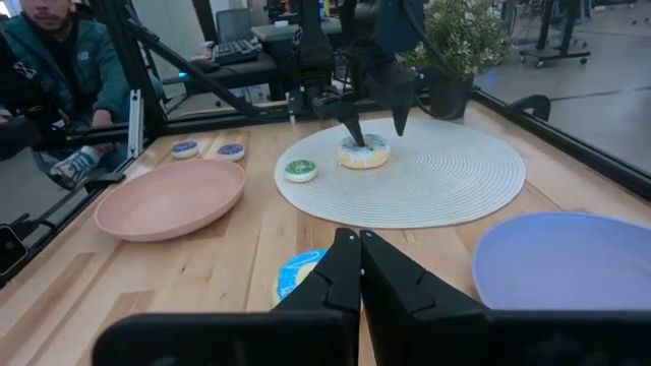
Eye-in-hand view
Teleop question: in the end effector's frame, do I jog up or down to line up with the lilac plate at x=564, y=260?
down
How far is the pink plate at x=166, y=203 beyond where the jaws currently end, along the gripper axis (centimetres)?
33.2 cm
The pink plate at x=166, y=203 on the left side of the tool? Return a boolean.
true
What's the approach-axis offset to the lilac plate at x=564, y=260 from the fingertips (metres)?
0.161 m
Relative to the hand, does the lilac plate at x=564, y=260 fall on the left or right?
right
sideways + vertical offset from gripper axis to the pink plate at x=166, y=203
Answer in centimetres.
left 23.6 cm, down 13.2 cm
